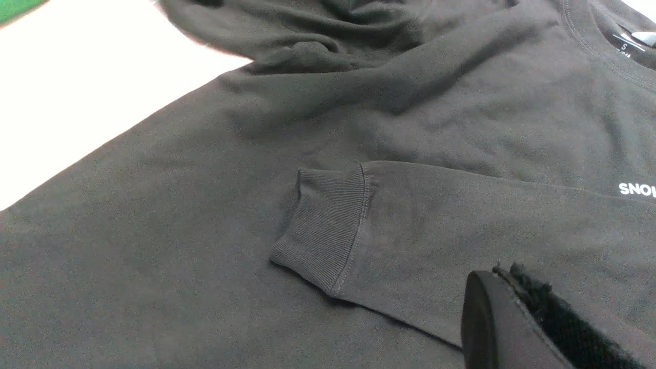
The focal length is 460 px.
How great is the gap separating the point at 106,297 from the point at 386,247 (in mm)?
200

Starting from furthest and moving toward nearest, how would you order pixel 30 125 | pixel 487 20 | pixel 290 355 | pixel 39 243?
1. pixel 487 20
2. pixel 30 125
3. pixel 39 243
4. pixel 290 355

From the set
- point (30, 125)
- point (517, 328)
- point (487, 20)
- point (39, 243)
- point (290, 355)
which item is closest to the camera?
point (517, 328)

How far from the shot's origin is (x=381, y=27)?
0.444 meters

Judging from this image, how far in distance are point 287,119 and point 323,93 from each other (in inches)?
1.61

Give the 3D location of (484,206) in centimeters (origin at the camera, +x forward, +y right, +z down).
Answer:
(35.3, 11.7, 1.3)

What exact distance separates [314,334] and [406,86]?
0.744 feet

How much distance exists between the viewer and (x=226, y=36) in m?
0.441

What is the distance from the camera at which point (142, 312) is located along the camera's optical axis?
0.319 meters

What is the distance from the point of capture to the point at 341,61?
1.393 ft

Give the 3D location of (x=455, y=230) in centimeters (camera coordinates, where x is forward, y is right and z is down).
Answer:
(34.4, 9.3, 3.0)

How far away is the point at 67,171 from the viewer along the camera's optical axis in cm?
37.2

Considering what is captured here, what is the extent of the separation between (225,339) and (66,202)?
16.8 cm

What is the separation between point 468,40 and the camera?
0.435 meters

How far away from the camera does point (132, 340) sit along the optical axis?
1.017ft

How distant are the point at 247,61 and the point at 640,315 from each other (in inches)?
14.57

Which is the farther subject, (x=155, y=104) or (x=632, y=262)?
(x=155, y=104)

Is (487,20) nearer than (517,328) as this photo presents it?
No

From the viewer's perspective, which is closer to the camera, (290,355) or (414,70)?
(290,355)

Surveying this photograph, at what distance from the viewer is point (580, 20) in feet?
1.466

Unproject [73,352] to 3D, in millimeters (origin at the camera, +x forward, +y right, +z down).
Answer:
(307, -170, 107)

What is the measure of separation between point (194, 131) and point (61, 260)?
139 millimetres

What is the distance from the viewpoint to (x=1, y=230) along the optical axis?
349 mm
